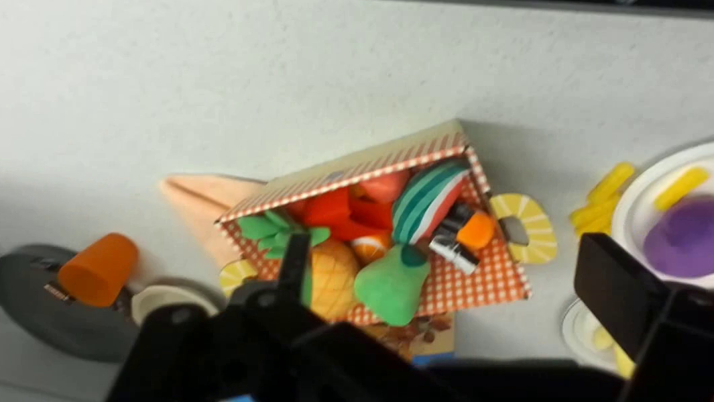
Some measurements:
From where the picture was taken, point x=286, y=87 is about 19.8 inches away.
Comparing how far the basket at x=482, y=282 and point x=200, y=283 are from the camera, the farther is point x=200, y=283.
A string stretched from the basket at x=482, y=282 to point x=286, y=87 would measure 11.2 inches.
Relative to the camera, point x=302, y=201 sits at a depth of 19.7 inches.
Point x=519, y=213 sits 20.3 inches from the camera.
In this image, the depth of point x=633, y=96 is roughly 17.4 inches.
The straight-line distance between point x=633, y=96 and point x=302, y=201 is 12.7 inches.
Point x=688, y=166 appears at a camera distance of 18.5 inches.
